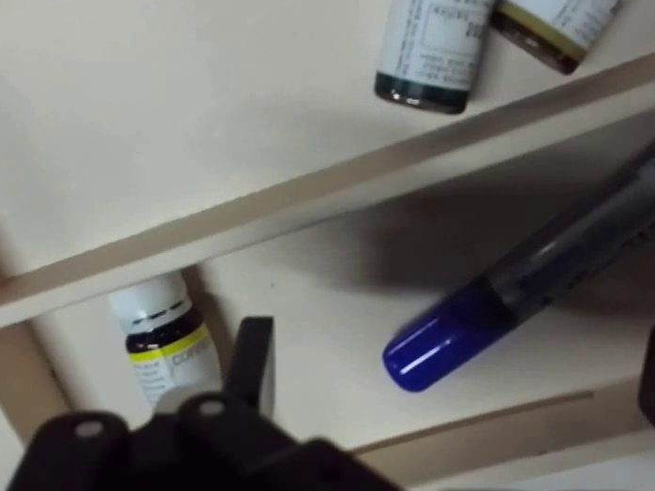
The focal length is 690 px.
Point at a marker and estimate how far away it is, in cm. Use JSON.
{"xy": [625, 212], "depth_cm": 16.7}
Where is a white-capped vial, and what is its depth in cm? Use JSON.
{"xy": [166, 339], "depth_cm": 19.5}
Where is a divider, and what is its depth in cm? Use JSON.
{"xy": [435, 155], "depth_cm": 16.5}
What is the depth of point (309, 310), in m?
0.21
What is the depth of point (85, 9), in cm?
18.4
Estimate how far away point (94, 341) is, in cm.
21.9
